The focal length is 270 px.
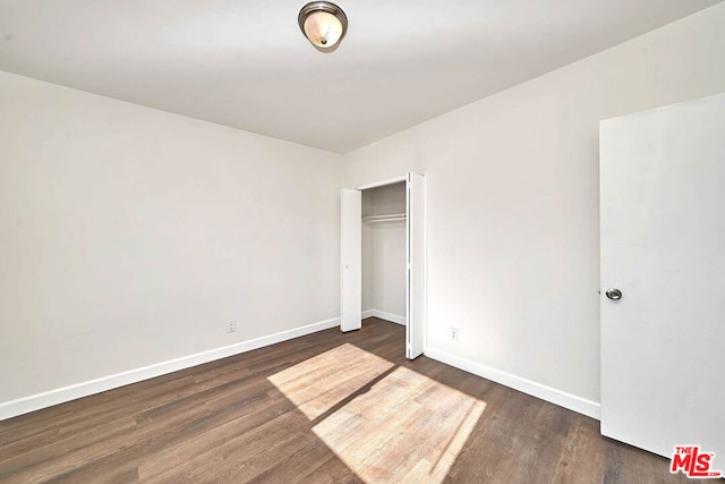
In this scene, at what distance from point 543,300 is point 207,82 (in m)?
3.23

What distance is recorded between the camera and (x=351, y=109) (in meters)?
2.75

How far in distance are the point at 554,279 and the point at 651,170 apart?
907 mm

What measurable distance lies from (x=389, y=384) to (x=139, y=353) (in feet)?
7.69

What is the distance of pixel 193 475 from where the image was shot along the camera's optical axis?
1522 mm

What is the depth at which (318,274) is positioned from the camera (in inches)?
154

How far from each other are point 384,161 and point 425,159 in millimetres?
660

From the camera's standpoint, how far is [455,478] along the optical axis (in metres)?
1.47

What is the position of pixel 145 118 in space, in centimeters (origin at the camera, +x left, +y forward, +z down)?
(207, 262, -118)

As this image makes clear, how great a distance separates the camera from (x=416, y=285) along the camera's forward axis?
2957 mm

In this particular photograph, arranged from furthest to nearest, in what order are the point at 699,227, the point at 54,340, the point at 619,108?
the point at 54,340
the point at 619,108
the point at 699,227

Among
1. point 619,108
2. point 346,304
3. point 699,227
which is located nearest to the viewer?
point 699,227

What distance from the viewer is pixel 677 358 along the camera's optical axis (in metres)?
1.55

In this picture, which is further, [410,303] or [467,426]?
[410,303]

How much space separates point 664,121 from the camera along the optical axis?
61.9 inches

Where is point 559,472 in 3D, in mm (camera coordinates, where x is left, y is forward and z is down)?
(-1081, 1508, 1265)

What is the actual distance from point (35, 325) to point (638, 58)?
4.77 m

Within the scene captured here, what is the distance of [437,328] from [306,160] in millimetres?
2723

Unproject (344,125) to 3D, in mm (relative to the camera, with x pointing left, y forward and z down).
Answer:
(200, 3119, -1327)

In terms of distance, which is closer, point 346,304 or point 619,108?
point 619,108

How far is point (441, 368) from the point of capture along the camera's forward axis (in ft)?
8.89

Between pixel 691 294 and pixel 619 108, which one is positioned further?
pixel 619 108

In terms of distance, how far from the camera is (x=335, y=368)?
2732 millimetres
